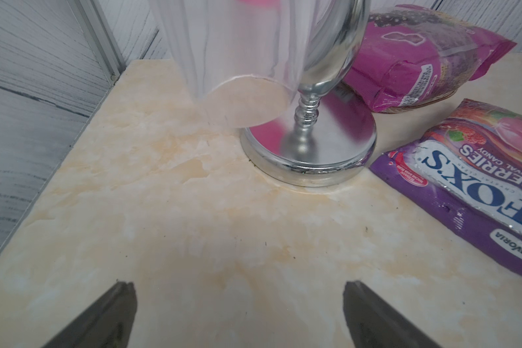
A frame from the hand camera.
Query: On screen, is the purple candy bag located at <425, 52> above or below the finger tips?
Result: The purple candy bag located at <425, 52> appears above the finger tips in the 2D image.
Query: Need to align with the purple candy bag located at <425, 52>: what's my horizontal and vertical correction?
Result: Shift it 21 centimetres to the right and 8 centimetres up.
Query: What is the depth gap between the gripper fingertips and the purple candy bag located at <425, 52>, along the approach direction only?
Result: That'd be 20 centimetres.
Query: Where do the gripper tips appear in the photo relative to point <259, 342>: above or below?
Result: The gripper tips appear above point <259, 342> in the photo.
